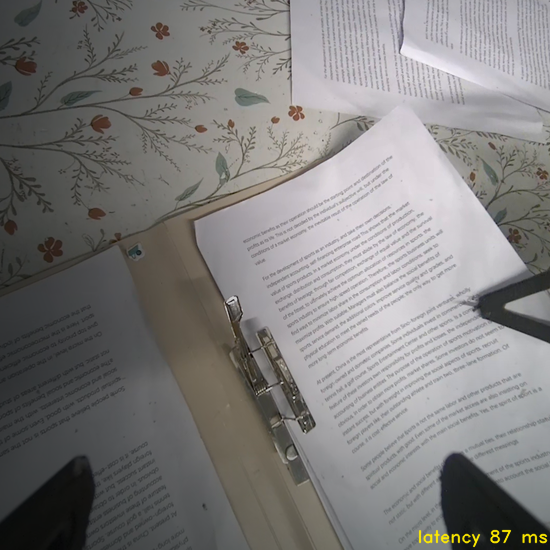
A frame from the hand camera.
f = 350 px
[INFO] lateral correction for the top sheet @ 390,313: Right
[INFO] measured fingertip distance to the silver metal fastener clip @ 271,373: 16 centimeters
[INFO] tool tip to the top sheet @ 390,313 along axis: 19 centimeters
